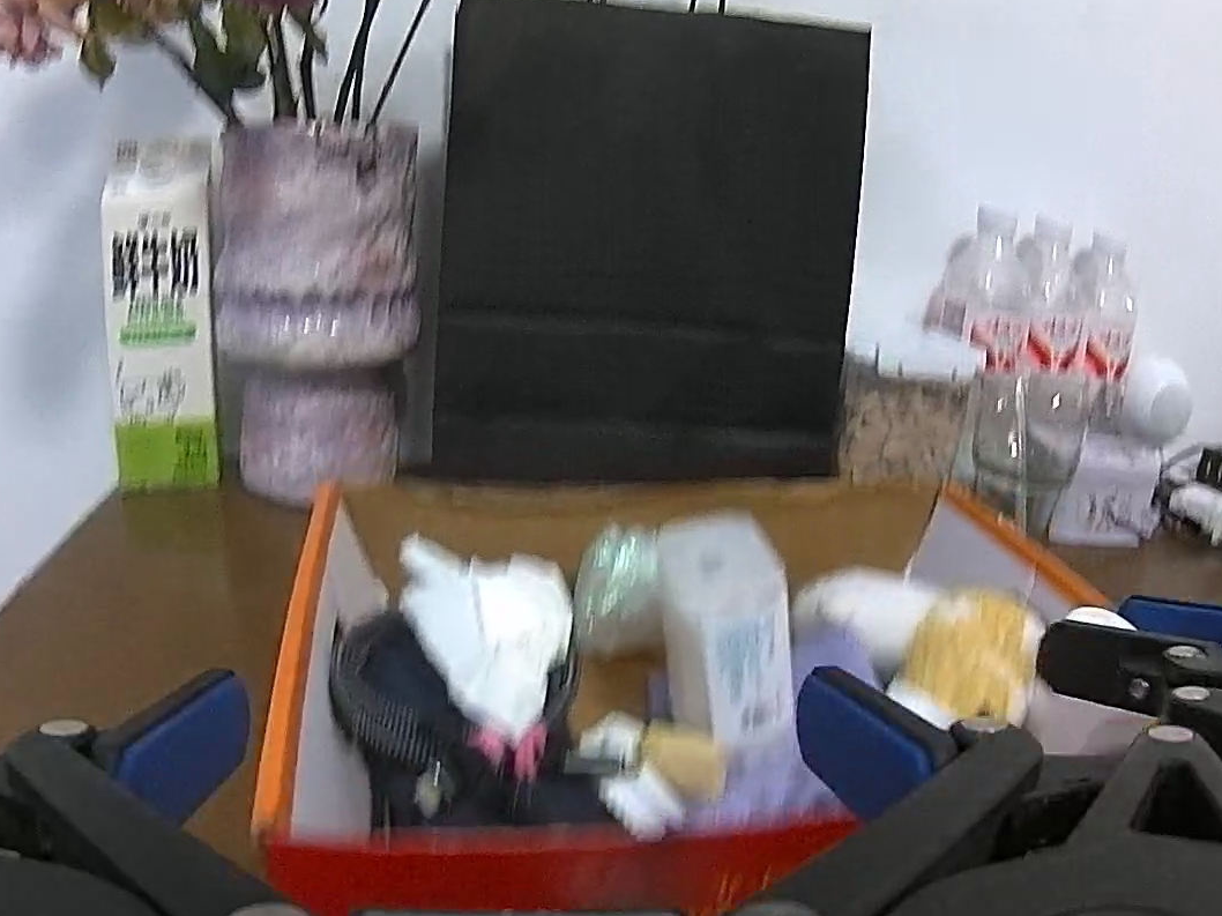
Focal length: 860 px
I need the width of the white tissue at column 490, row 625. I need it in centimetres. about 5.1 cm
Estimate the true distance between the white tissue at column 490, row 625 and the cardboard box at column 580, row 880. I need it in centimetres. about 9.8 cm
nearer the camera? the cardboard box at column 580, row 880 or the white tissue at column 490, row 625 the cardboard box
